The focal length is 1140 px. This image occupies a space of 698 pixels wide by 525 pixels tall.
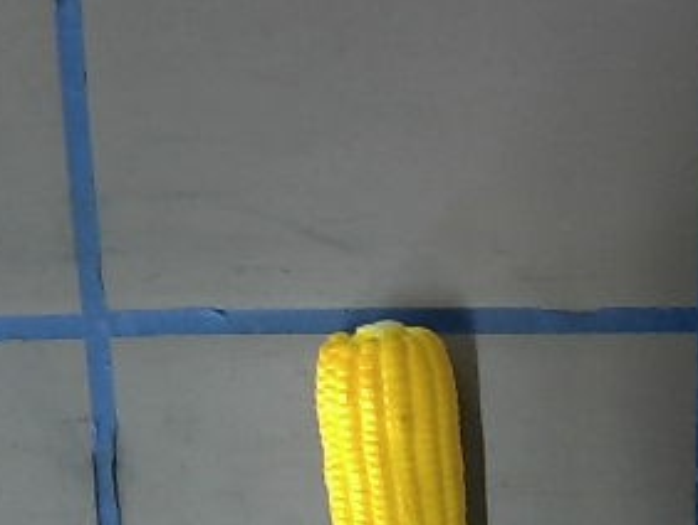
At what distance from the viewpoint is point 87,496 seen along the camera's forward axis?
47.3cm

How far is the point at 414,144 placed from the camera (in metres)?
0.44

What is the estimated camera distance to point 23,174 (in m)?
0.47

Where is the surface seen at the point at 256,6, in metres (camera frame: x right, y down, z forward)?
(-0.033, -0.094, 0.444)

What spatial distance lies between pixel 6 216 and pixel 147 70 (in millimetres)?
81

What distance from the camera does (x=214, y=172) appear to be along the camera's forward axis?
0.45 m

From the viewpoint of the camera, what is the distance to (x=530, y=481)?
43.7 cm

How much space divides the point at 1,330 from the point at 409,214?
17.1cm

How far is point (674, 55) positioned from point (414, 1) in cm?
9.7

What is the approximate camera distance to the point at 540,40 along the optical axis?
1.391ft

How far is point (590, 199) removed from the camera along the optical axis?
42.4 cm

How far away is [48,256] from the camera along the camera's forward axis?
467 millimetres

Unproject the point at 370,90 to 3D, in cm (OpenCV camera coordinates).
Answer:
(0.8, -6.4, 43.8)

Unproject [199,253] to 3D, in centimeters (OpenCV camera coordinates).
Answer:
(-5.7, -0.3, 45.6)

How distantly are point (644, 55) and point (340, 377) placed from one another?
0.16 metres

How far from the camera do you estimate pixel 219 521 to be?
463 mm

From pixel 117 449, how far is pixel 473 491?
145 mm
